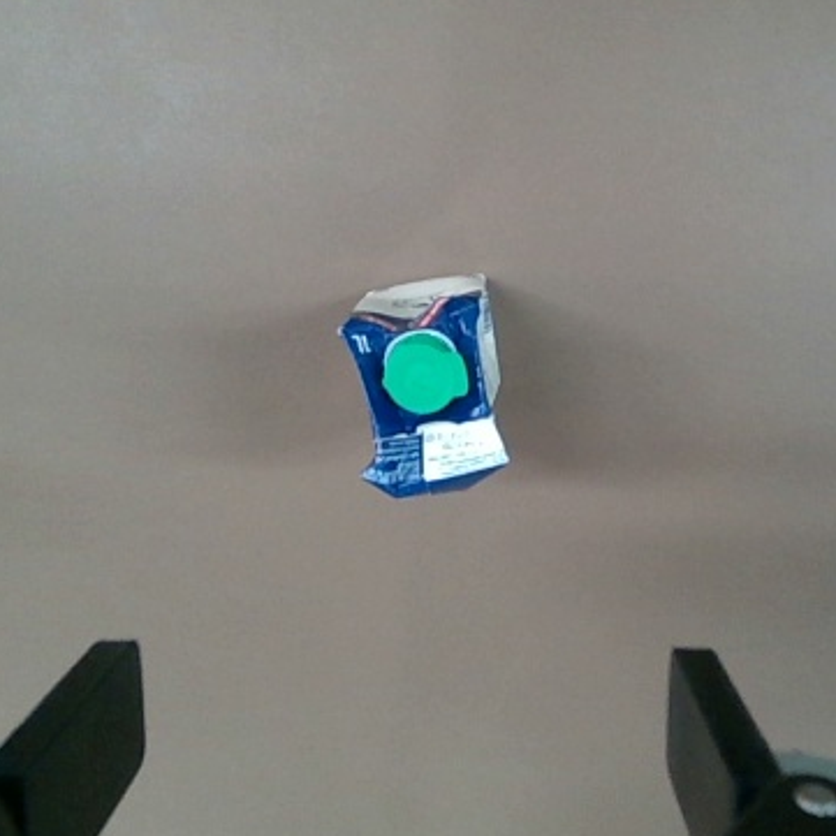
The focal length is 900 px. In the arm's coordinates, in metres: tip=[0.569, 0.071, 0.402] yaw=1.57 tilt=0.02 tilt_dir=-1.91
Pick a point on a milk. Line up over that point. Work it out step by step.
Milk: pixel (429, 387)
Spot straight below the gripper: (450, 433)
Error right in the image ≈ -0.008 m
Error up in the image ≈ 0.020 m
Image right, in the arm's axes = (cos(yaw), sin(yaw)) = (cos(1.57), sin(1.57)) = (0.001, 1.000)
Image up, in the arm's axes = (-sin(yaw), cos(yaw)) = (-1.000, 0.001)
Move = error right × image right + error up × image up = -0.008 × (0.001, 1.000) + 0.020 × (-1.000, 0.001) = (-0.020, -0.008) m
Goal = tip + move = (0.569, 0.071) + (-0.020, -0.008) = (0.549, 0.063) m
Length of the move = √((-0.020)² + (-0.008)²) = 0.022 m
Already lined up (within 0.02 m)? 0.022 ≥ 0.02, so no
